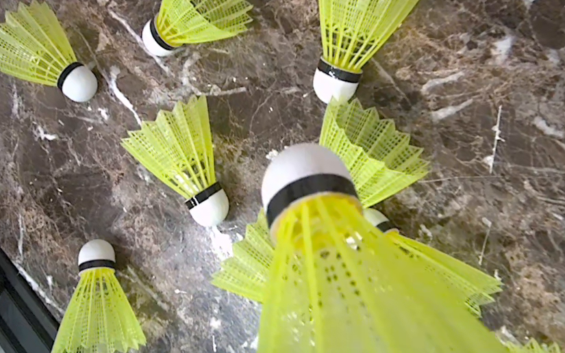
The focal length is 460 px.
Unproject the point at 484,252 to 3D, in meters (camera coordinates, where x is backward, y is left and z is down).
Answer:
(-0.264, -0.111, 0.038)

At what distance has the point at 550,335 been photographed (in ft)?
0.831

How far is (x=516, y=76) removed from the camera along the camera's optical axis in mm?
257

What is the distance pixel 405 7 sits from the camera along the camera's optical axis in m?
0.251

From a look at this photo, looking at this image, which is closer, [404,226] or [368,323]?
[368,323]

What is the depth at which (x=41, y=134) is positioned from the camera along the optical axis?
397mm

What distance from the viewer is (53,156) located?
0.391 meters

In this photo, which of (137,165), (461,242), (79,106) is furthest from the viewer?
(79,106)

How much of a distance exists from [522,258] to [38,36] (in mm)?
360

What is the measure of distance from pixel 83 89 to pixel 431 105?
0.260 metres

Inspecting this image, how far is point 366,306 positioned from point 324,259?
1.4 cm

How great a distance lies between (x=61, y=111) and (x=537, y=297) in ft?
1.209

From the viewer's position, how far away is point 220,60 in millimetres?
327

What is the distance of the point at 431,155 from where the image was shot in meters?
0.274

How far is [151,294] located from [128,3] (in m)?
0.216

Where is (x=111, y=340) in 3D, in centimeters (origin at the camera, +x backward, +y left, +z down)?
(-31.3, 11.7, 10.2)

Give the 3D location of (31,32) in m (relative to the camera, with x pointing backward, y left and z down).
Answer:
(-0.341, 0.196, -0.105)

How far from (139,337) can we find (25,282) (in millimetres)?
145

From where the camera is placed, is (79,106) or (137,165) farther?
(79,106)

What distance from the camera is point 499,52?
0.259m

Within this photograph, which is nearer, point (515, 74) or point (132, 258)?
point (515, 74)

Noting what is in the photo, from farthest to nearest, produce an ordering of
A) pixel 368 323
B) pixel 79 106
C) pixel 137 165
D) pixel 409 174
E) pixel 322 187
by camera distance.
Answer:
pixel 79 106 → pixel 137 165 → pixel 409 174 → pixel 322 187 → pixel 368 323

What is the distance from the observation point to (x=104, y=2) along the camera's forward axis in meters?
0.370
